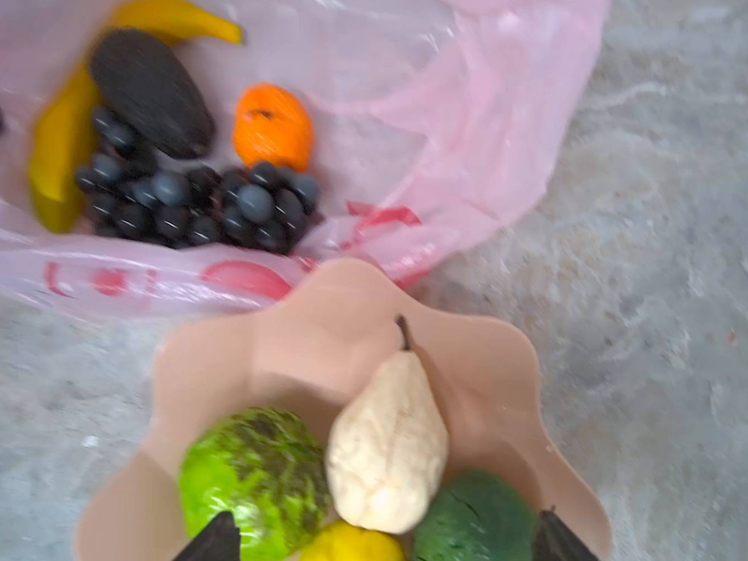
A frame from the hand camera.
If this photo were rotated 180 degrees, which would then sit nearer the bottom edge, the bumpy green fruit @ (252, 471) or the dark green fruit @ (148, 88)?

the dark green fruit

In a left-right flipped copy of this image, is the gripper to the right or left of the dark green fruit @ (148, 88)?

left

